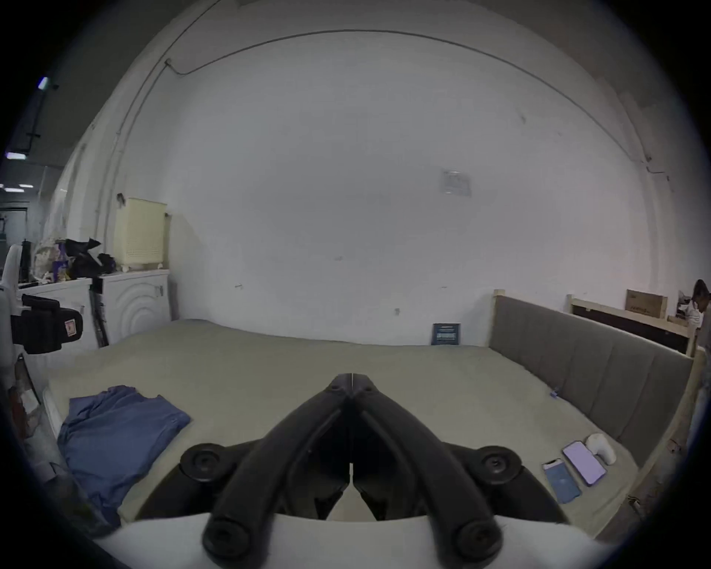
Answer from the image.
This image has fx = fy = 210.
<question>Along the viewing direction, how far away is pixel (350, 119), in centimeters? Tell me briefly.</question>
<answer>In this image, the depth of pixel (350, 119) is roughly 105.6 cm.</answer>
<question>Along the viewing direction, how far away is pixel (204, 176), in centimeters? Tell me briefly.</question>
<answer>In this image, the depth of pixel (204, 176) is roughly 113.5 cm.</answer>
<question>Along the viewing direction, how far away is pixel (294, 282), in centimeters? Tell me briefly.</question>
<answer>In this image, the depth of pixel (294, 282) is roughly 116.9 cm.</answer>
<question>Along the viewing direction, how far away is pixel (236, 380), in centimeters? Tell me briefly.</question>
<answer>In this image, the depth of pixel (236, 380) is roughly 63.1 cm.</answer>
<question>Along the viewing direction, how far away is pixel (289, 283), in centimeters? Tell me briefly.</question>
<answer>In this image, the depth of pixel (289, 283) is roughly 117.1 cm.</answer>
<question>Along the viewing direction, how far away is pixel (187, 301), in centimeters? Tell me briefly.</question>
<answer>In this image, the depth of pixel (187, 301) is roughly 123.0 cm.</answer>
